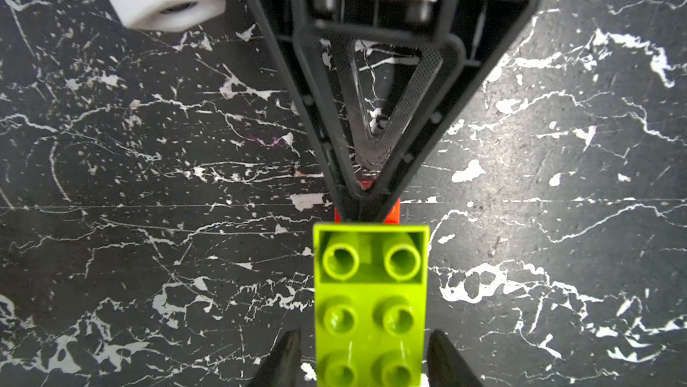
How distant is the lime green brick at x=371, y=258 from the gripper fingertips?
37 mm

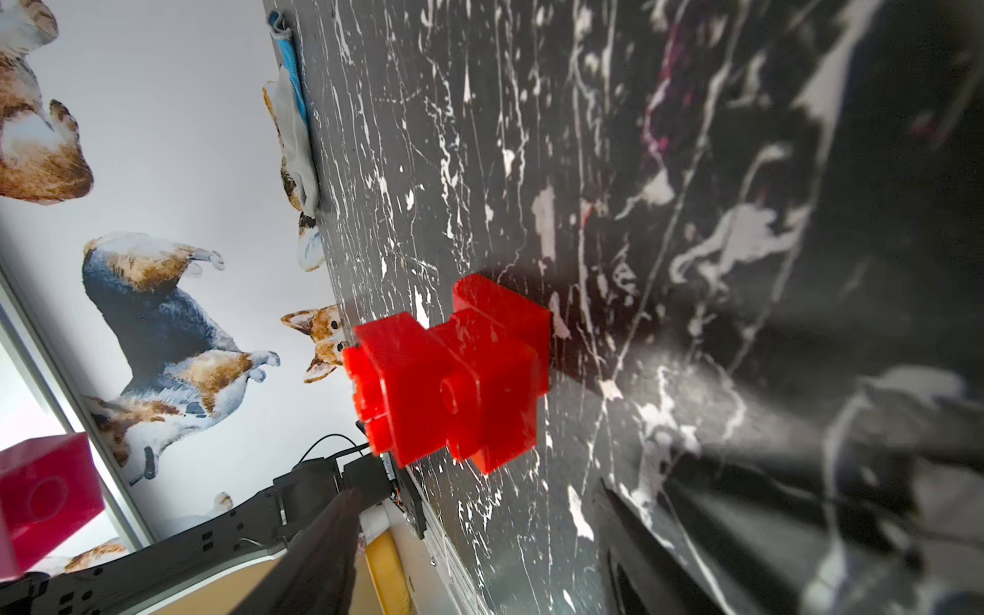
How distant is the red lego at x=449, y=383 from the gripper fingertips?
34 mm

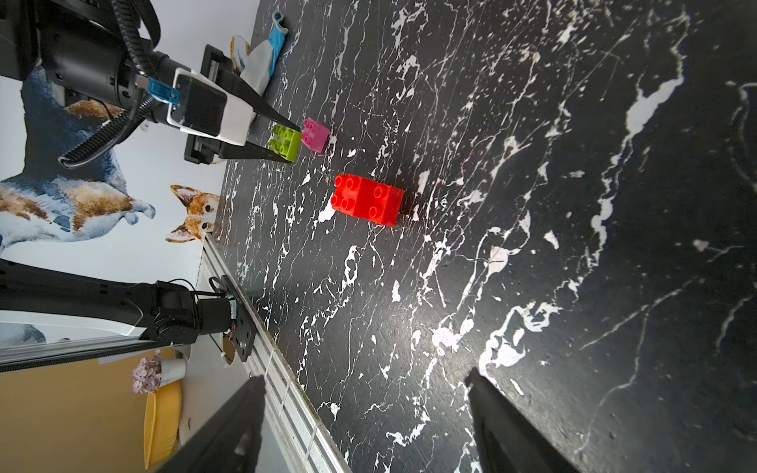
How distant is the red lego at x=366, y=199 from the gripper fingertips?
156 mm

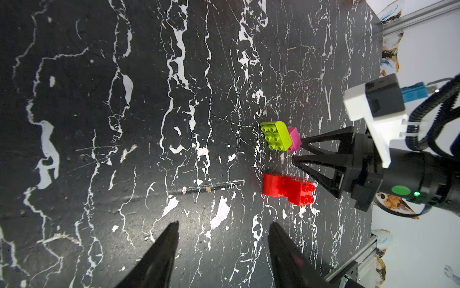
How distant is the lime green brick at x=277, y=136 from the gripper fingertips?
180 mm

